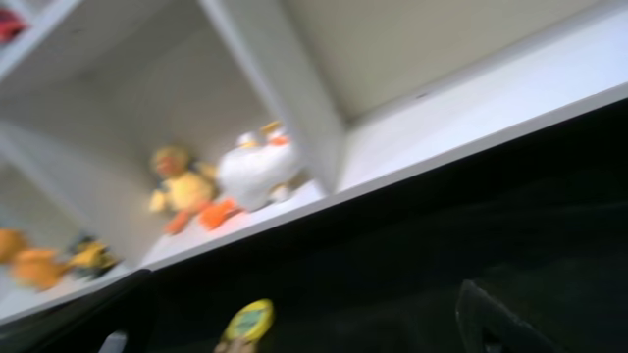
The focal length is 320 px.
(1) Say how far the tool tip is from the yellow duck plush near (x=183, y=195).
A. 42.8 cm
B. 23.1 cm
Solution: A
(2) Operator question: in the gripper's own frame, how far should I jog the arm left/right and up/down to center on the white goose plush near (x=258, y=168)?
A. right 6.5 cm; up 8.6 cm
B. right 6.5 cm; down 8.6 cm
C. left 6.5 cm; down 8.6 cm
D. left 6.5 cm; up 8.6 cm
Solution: C
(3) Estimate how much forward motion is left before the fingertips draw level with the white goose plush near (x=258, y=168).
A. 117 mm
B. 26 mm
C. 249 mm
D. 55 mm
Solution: C
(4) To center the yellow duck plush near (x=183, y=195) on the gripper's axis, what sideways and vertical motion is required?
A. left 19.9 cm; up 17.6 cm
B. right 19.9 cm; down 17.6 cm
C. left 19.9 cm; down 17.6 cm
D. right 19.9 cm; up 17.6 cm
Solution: C
